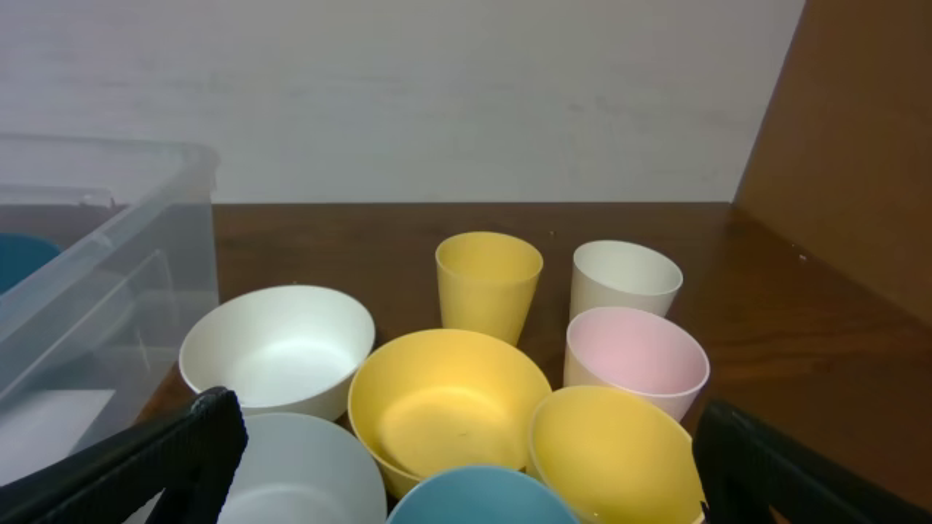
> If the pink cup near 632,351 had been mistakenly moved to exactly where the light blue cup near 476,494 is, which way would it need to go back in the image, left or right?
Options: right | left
right
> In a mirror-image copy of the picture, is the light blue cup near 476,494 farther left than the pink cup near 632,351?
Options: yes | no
no
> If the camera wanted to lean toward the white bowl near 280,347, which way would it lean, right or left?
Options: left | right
left
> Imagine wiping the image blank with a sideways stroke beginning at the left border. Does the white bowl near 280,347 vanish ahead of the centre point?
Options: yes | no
yes
